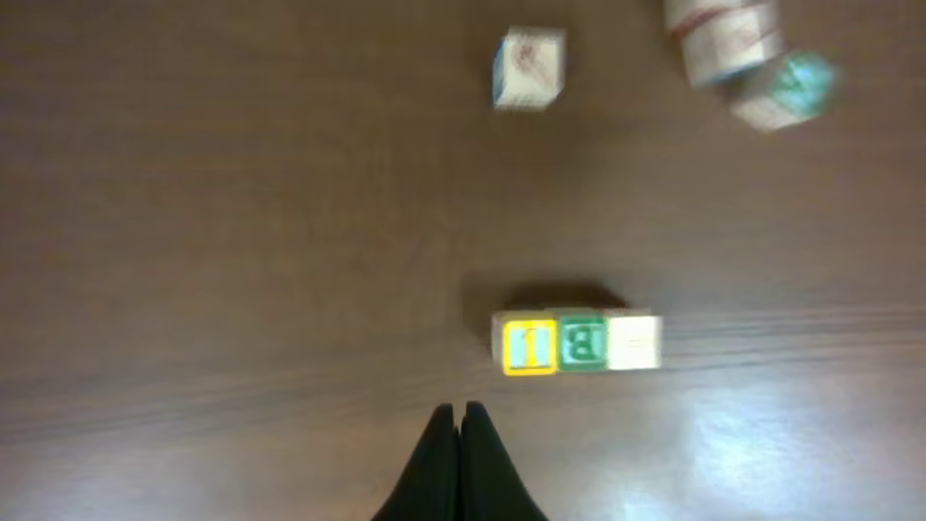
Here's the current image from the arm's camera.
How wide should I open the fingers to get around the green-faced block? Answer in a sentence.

I'd put it at 0.027 m.

